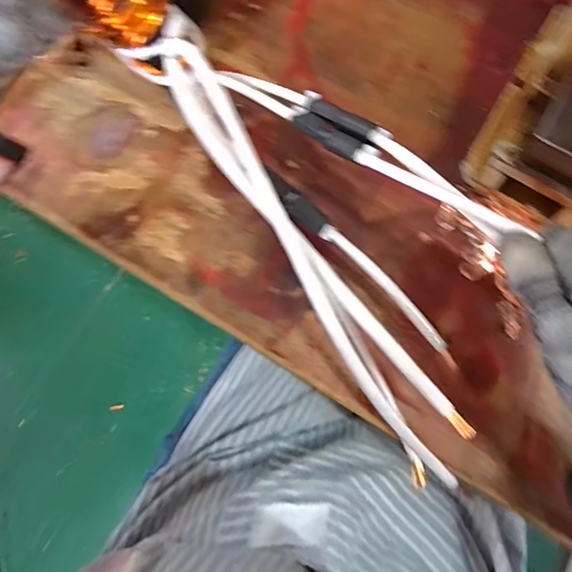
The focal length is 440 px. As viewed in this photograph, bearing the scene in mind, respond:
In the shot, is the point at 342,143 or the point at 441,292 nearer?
the point at 342,143

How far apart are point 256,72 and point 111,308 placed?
88.9cm

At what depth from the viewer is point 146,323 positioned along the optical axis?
1147 millimetres

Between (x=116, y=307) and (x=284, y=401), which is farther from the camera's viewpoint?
(x=116, y=307)

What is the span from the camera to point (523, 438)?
31.9 cm

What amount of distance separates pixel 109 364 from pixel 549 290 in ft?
3.59

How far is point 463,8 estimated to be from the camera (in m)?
0.38

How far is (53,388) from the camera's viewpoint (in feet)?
3.77

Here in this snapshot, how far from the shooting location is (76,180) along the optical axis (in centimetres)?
40.7

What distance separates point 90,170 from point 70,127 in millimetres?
50

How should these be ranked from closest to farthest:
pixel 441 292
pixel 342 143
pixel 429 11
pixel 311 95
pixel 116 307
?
pixel 342 143, pixel 311 95, pixel 441 292, pixel 429 11, pixel 116 307

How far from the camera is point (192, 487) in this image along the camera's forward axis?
1.462ft

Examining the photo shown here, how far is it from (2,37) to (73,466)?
996 millimetres

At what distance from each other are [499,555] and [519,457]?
0.15 m

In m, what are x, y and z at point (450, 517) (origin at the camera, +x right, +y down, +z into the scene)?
(0.146, 0.195, 0.410)

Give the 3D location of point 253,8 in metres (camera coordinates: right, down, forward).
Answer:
(-0.033, -0.277, 0.409)

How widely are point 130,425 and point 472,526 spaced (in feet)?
2.84

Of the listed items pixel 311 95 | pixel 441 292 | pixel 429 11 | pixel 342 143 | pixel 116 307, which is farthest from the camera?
pixel 116 307

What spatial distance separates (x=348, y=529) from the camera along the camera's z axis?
1.209 feet

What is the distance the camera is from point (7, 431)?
3.720 ft

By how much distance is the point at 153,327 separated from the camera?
1146 millimetres

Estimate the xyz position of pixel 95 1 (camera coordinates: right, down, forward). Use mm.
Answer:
(-122, -184, 280)

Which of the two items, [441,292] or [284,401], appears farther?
[284,401]
